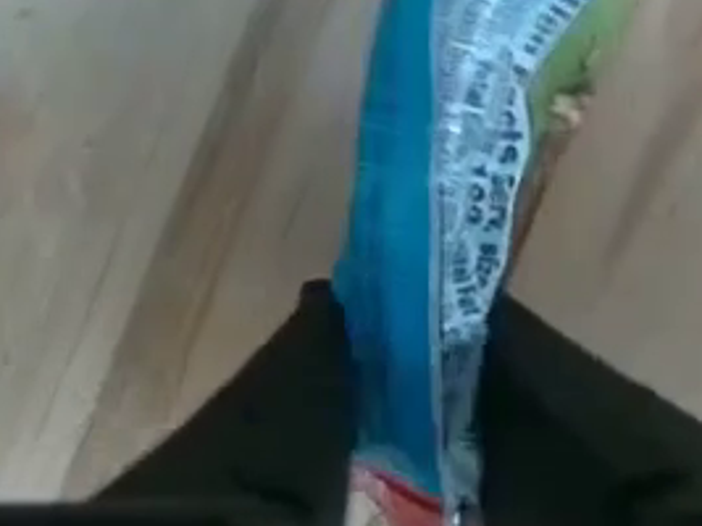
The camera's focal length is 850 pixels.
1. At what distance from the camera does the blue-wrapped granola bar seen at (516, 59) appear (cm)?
~8.7 cm.
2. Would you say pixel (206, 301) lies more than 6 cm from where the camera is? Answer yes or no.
Yes.
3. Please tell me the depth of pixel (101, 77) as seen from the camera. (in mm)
~123 mm.
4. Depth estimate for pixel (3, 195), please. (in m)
~0.128 m.
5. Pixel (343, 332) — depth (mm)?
~92 mm.
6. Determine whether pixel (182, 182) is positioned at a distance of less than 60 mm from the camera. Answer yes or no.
No.
